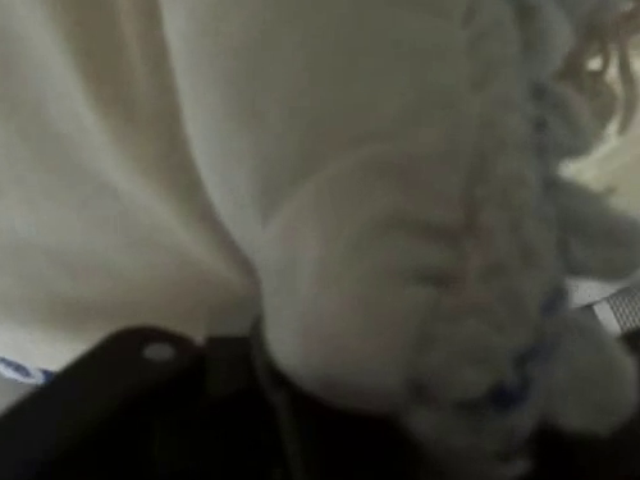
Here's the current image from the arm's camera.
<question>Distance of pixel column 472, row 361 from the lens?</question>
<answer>It's roughly 10.0 centimeters from the lens.</answer>
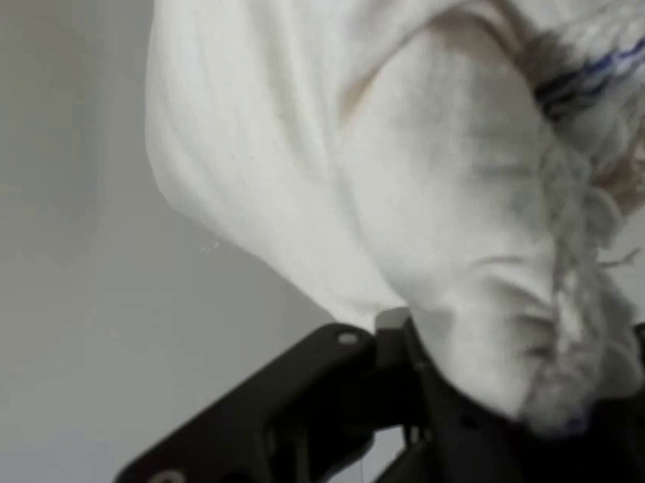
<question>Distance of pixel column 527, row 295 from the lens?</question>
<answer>It's roughly 9.4 centimeters from the lens.</answer>
